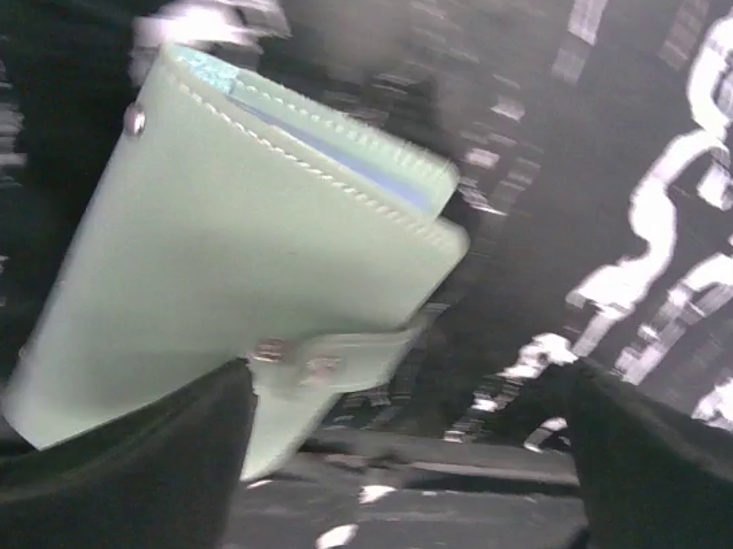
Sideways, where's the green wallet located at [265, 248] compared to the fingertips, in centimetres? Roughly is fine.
left 3cm
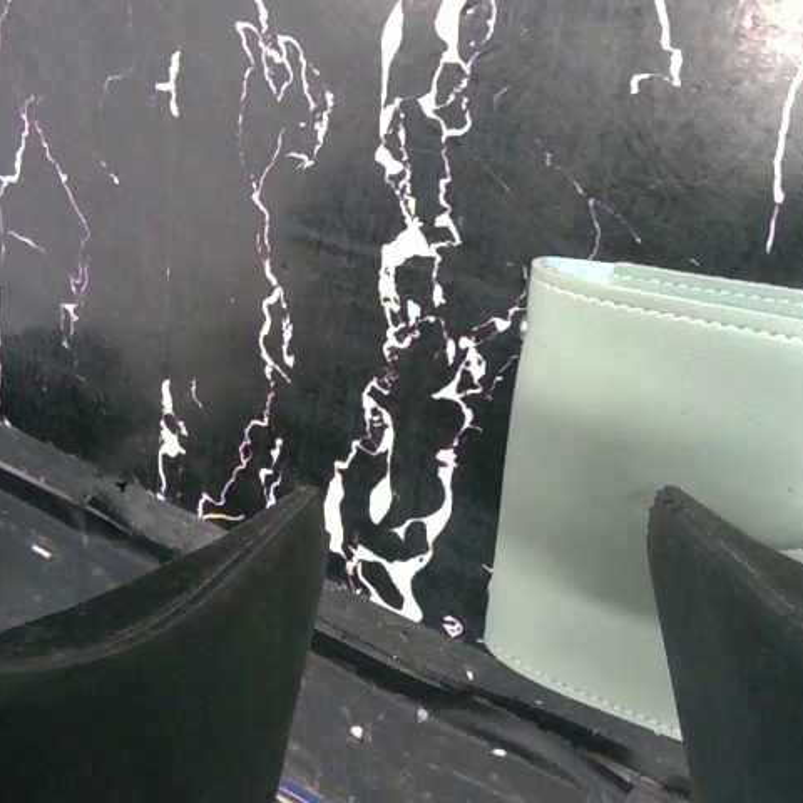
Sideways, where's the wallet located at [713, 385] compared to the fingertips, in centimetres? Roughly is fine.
right 5cm
